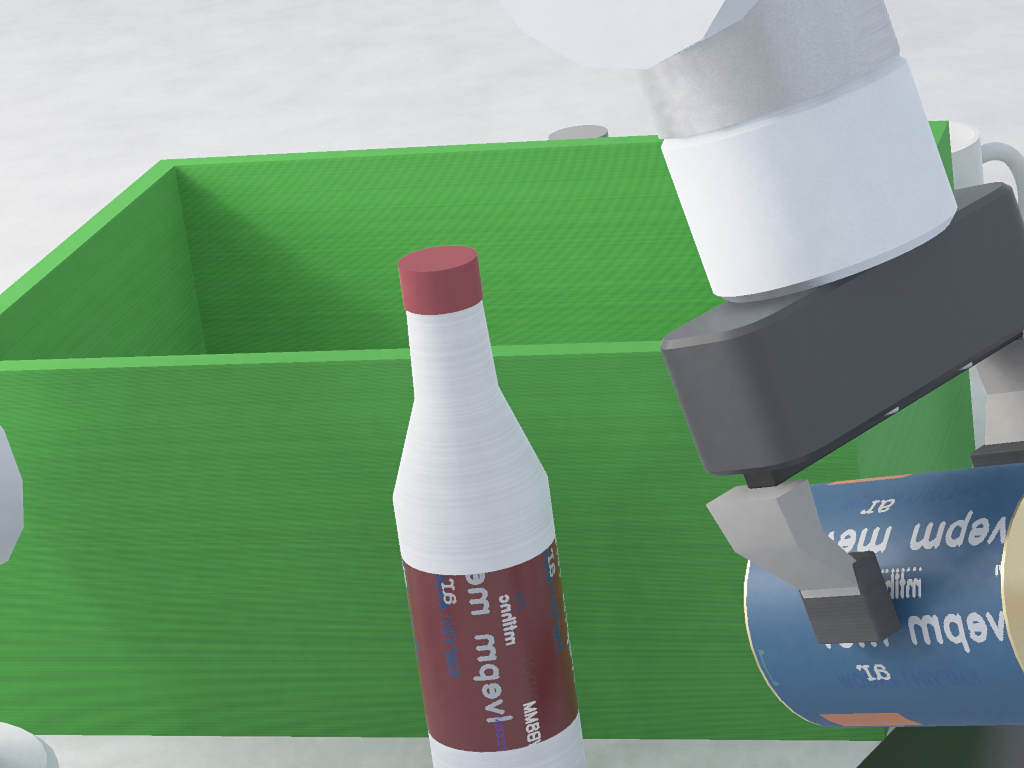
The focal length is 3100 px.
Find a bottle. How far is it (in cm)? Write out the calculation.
Location: (478, 542)
Opposite edges: (396, 522), (550, 501)
Apparent span = √((550 − 396)² + (522 − 501)²) = 155 px
True span ≈ 5.9 cm
Distance = focal length × true span / apparent span = 3100 × 5.9 / 155 = 118.0 cm
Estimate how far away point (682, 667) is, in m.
1.258
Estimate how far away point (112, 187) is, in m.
2.168
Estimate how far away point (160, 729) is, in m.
1.334
